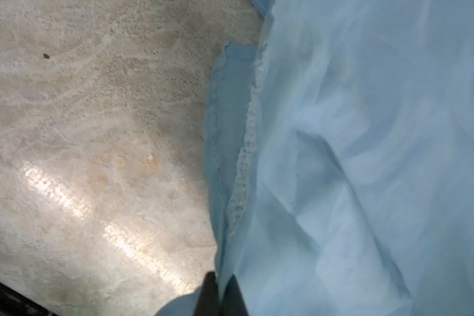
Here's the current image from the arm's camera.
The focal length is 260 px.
Please estimate how far the fabric at (x=398, y=171) lies ahead of the gripper tips along its pointing axis. Give it in millimeters.
~164mm
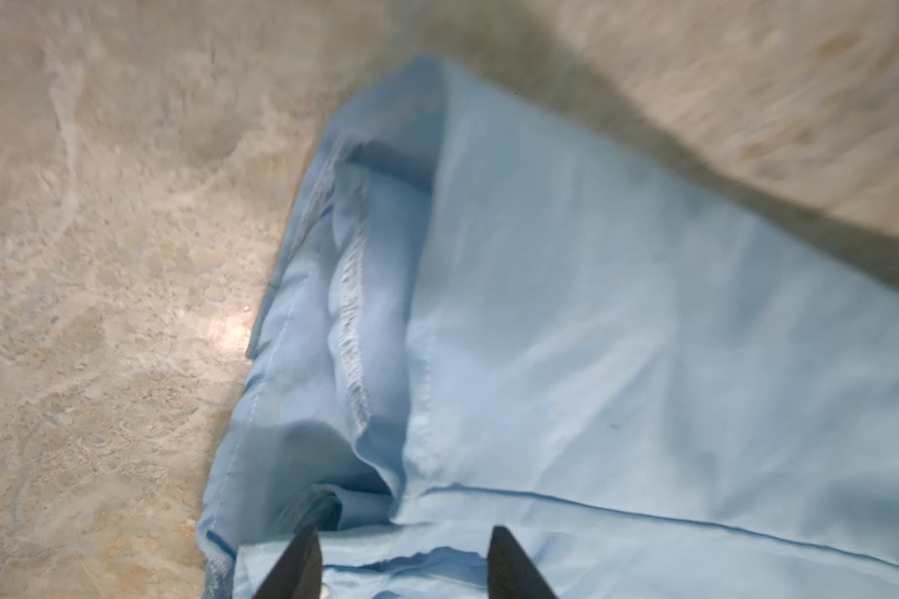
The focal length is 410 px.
Please estimate how far the cloth at (x=551, y=349) lies ahead of the gripper tips along its pointing axis. Give it in millimeters.
~43mm
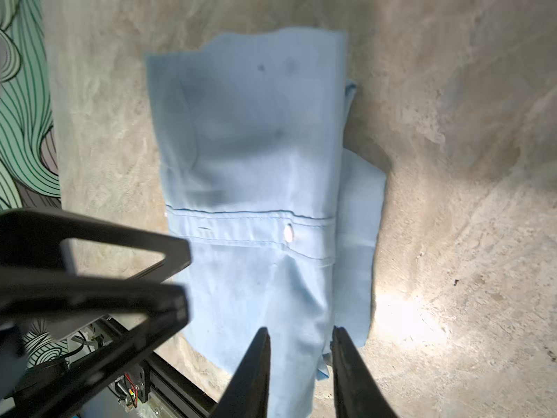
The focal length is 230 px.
Please estimate how far the white button at (x=289, y=234) lies ahead of the gripper tips along its pointing axis. Give it in millimeters.
~73mm
